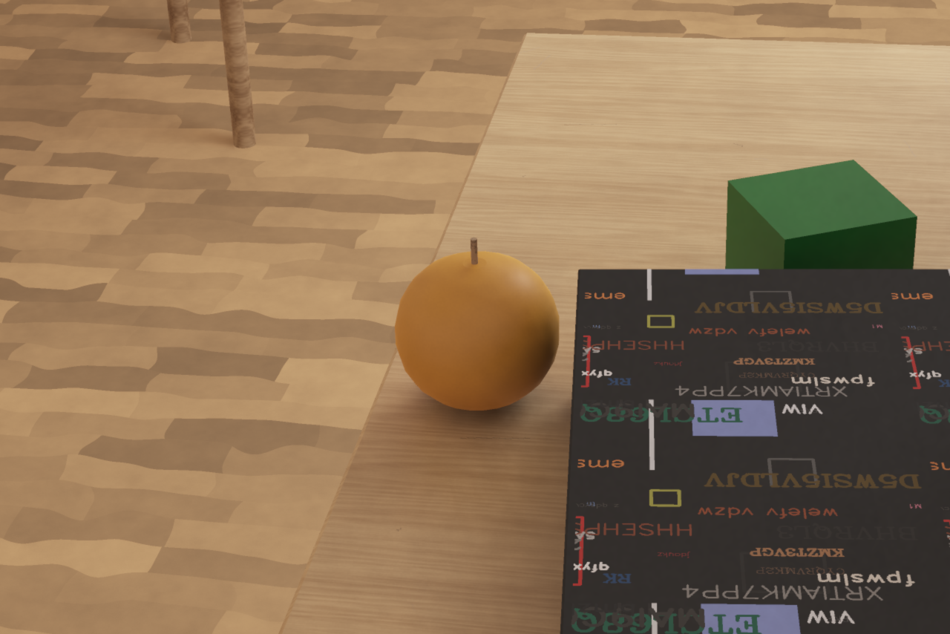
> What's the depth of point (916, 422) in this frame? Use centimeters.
65.6
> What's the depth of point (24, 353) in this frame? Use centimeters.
207.9
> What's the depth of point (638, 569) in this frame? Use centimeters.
59.3
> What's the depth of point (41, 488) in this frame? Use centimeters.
186.1
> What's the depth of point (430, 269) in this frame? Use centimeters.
76.1
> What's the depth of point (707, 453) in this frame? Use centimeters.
64.4
